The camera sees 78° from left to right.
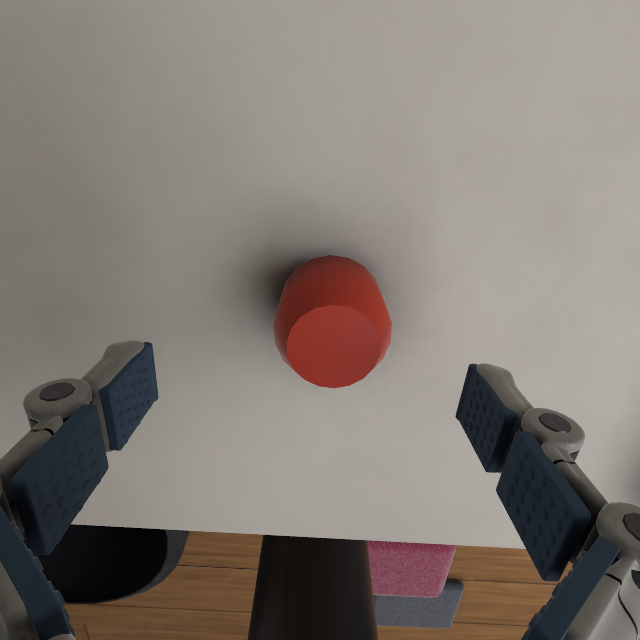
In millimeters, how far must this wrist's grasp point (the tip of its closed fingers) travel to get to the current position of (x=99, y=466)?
67

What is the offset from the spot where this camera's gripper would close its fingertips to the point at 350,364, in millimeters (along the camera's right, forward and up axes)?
(15, 6, 4)

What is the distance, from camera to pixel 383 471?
22.2 centimetres

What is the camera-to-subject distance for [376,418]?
20.7 centimetres

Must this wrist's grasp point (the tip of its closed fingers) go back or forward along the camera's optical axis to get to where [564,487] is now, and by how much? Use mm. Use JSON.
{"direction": "back", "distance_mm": 52}

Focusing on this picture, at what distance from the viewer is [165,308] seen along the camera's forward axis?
0.182 metres

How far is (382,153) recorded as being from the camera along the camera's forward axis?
15.4 cm

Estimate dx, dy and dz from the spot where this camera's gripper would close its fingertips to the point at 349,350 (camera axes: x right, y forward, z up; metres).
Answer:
(0.014, 0.004, 0.010)

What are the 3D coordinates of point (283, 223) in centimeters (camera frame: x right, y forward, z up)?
(-1.5, 16.5, 4.0)

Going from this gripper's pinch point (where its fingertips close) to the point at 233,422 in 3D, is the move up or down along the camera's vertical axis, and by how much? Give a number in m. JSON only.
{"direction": "down", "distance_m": 0.033}

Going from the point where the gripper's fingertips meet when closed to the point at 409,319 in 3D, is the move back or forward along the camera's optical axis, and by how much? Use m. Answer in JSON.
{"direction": "forward", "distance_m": 0.045}

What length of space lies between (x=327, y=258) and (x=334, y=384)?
0.175ft

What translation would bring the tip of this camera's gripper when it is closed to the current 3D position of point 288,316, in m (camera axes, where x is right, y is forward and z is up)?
(-0.008, 0.004, 0.022)

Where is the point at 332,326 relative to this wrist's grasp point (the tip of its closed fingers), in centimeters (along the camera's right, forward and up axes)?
(0.8, 0.0, 1.8)

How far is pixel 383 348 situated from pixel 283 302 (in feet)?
0.134

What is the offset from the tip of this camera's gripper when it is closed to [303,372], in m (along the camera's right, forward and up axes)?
(-0.003, 0.008, 0.001)

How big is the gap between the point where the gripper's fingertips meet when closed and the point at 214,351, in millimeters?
71

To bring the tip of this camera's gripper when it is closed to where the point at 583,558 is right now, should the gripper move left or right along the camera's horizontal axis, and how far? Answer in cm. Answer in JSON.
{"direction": "right", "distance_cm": 5.1}

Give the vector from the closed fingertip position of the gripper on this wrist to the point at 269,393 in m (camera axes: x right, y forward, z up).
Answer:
(-0.022, 0.062, -0.017)

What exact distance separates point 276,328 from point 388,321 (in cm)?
4.2
